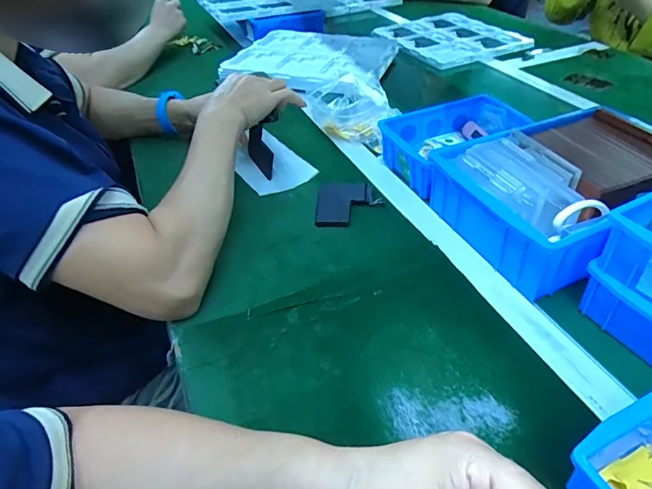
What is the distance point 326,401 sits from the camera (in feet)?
1.219

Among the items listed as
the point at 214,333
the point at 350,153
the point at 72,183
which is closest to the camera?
the point at 72,183

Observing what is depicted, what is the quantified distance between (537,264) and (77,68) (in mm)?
949

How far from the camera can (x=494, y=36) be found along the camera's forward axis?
1090mm

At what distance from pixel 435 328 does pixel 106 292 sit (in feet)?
1.006

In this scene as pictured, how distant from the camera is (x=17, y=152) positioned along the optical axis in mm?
374

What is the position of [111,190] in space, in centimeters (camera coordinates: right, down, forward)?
(-18.8, -4.7, 40.2)

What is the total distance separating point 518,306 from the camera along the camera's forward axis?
436mm

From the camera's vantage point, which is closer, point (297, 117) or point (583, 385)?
point (583, 385)

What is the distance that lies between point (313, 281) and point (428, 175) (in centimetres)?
20.8

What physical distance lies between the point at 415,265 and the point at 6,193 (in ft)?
1.236

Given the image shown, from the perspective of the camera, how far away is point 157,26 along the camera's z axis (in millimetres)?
1071

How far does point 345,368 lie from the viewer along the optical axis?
391 millimetres

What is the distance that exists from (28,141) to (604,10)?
140.0 centimetres

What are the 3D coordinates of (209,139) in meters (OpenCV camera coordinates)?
(-0.129, -0.119, 0.502)

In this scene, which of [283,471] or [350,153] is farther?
[350,153]

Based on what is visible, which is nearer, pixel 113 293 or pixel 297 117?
pixel 113 293

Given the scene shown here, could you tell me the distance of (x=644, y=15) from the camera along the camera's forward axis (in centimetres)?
97.7

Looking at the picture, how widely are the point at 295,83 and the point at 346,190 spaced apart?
38.2 centimetres

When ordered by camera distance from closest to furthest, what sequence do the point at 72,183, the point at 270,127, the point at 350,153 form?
1. the point at 72,183
2. the point at 350,153
3. the point at 270,127

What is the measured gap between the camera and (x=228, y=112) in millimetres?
541

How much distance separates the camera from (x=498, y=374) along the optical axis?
1.240 ft

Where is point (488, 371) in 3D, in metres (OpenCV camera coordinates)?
(0.146, 0.114, 0.379)
